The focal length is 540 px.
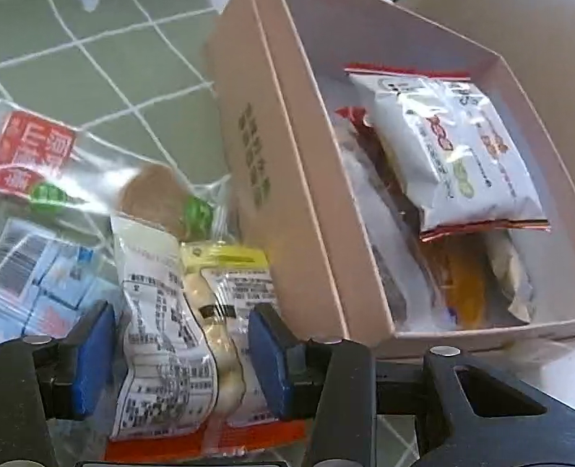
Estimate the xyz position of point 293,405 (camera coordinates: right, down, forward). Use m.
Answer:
(0.002, 0.034, 0.105)

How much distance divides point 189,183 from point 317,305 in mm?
86

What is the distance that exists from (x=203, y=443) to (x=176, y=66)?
190mm

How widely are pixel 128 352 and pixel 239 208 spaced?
10.7 cm

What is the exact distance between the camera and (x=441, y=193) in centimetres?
22.7

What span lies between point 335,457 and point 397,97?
0.209 meters

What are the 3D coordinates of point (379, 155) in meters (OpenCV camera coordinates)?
(0.045, -0.037, 0.259)

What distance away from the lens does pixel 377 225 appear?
8.89 inches

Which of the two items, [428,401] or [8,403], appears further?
[428,401]

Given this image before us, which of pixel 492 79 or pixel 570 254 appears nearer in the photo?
pixel 570 254

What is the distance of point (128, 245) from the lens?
0.160m

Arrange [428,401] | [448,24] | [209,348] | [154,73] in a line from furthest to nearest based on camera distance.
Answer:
[448,24] > [154,73] > [209,348] > [428,401]

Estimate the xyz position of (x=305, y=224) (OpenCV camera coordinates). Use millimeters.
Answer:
(6, -3, 192)

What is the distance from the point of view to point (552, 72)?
24.92 inches

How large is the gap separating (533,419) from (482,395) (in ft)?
0.053

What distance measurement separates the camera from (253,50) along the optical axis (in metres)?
0.234

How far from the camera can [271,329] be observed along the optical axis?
0.131 m

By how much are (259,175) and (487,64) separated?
221 mm

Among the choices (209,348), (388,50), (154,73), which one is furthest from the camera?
(388,50)

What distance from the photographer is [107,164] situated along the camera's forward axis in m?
0.210

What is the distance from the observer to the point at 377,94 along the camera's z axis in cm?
25.1

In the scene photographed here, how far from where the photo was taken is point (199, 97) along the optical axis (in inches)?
10.25

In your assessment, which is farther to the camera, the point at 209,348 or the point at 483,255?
the point at 483,255
